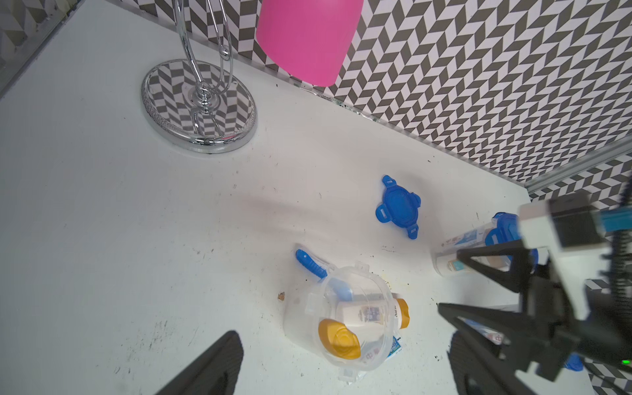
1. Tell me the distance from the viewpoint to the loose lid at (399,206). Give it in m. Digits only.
0.447
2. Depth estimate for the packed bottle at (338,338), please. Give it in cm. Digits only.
19.1
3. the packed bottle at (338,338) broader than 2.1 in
no
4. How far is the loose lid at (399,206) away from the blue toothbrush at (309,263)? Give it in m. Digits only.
0.220
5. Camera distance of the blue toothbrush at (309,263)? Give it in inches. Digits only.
12.9
